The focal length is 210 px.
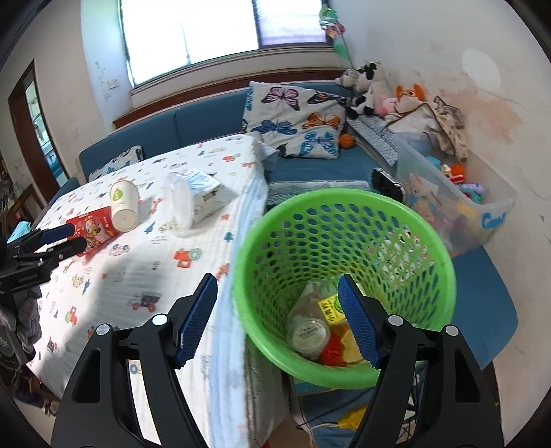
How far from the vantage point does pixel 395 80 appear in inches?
33.38

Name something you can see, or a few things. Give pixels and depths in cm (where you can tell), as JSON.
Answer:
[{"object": "round lidded tub", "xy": [308, 334], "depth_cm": 33.5}, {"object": "yellow-green carton", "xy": [329, 305], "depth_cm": 36.6}, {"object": "clear container", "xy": [183, 202]}, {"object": "green basket", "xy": [344, 203], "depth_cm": 31.9}, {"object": "paper cup", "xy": [123, 205], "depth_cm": 30.1}]

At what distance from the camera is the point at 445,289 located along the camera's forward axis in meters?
0.182

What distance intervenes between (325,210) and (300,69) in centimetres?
156.2

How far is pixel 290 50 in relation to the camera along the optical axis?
1456mm

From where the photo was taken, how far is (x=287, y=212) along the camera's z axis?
1.000 ft

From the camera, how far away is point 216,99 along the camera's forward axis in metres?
1.121

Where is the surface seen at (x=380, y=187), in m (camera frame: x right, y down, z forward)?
(0.409, -0.136, 0.766)

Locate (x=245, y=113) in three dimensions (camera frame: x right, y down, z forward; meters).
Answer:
(-0.187, -0.640, 1.124)

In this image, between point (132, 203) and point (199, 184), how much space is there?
0.466 feet

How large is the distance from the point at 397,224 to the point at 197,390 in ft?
1.099

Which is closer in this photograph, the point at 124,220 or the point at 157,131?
the point at 124,220

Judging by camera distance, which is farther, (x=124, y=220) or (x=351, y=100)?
(x=351, y=100)

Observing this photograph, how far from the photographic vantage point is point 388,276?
1.106 feet

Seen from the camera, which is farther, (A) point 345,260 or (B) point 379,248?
(A) point 345,260

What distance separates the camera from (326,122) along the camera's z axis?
3.562 ft

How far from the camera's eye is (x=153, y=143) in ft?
4.021

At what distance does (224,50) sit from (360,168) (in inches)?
66.98
